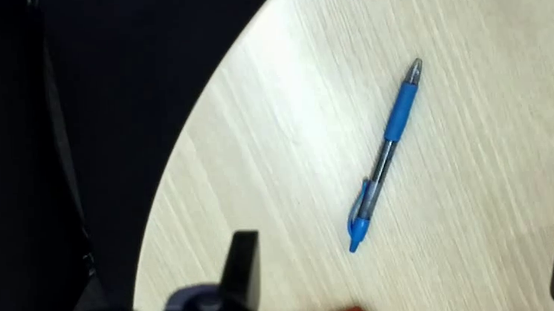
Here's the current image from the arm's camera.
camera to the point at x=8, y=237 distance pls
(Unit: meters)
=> 0.535 meters
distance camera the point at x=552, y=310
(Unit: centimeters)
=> 38.6 centimeters
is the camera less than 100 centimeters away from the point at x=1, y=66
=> Yes
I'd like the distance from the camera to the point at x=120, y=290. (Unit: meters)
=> 0.690 meters
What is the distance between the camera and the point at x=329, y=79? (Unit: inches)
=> 13.8 inches
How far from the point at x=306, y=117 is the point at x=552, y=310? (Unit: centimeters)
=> 23.1 centimeters
